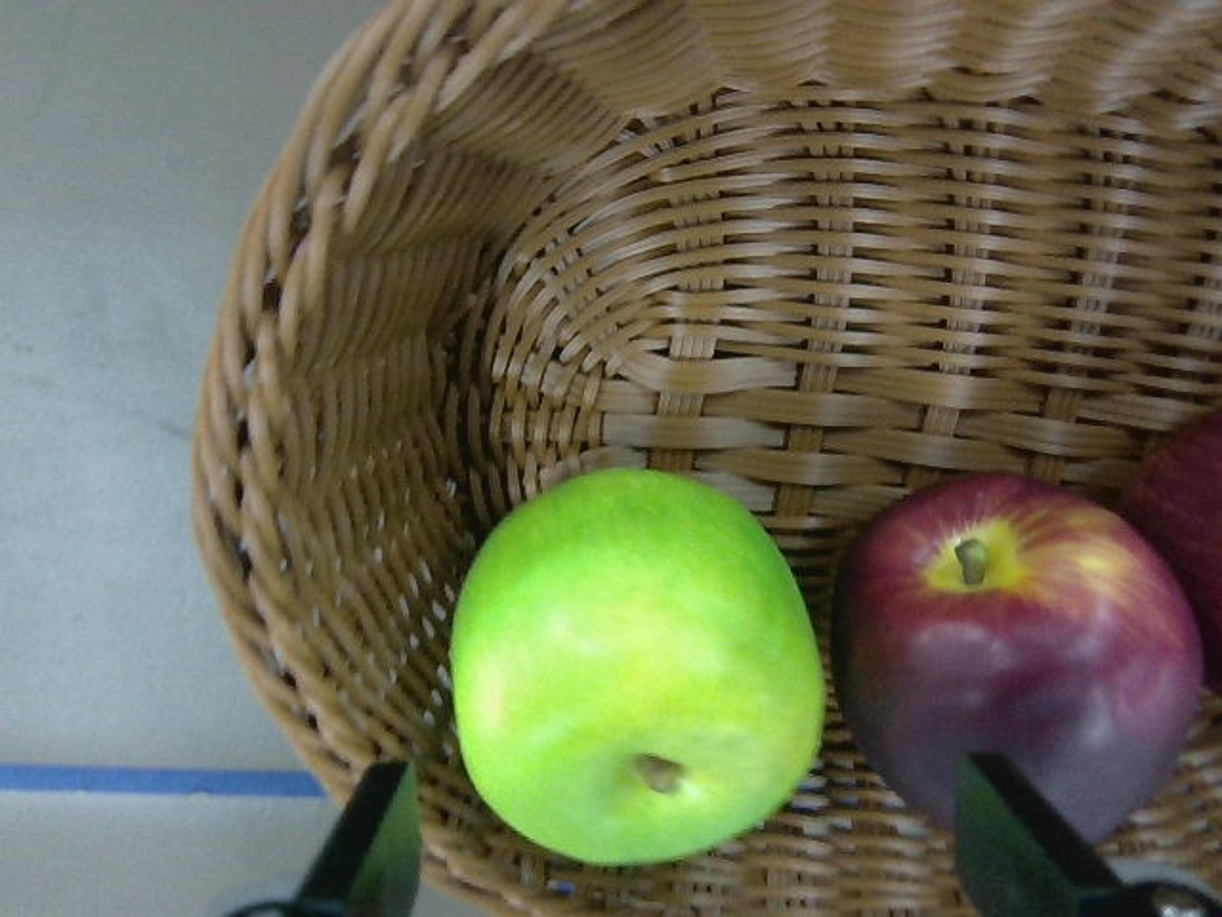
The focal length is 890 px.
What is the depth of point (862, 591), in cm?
19.9
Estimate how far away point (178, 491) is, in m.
0.24
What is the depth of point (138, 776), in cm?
26.8
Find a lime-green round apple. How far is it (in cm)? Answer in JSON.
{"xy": [638, 669], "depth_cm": 17.0}
